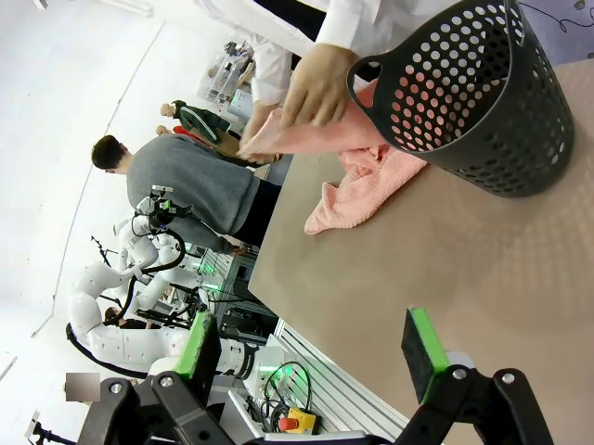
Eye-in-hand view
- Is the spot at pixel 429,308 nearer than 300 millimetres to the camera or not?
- no
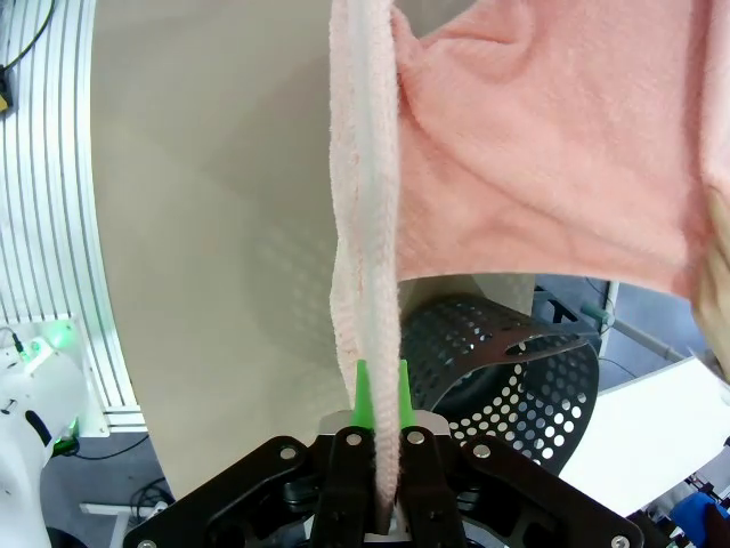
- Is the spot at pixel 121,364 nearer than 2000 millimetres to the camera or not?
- yes
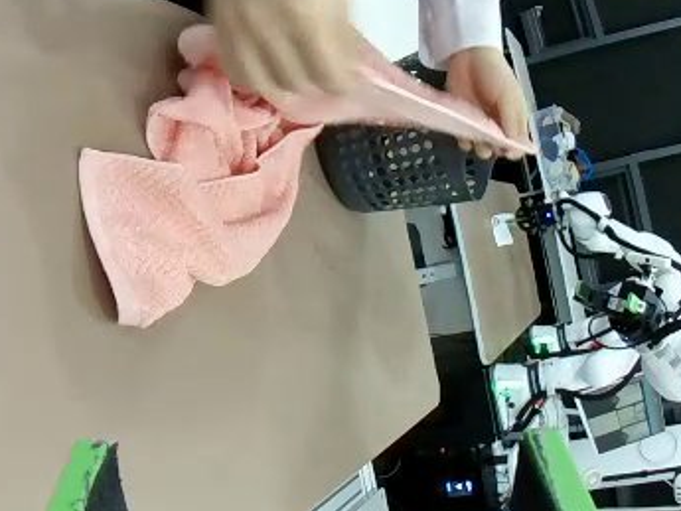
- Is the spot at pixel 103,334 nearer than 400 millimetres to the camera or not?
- no
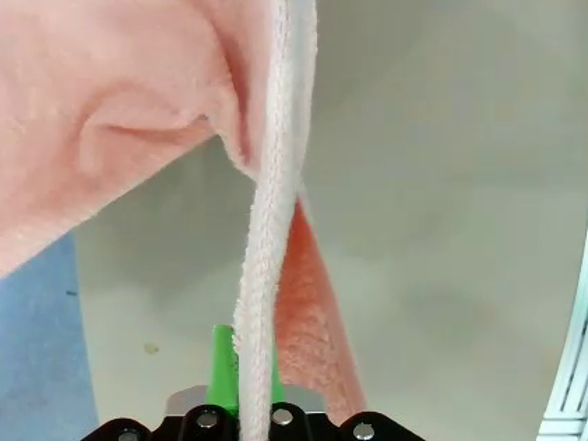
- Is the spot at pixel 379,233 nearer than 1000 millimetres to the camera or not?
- yes
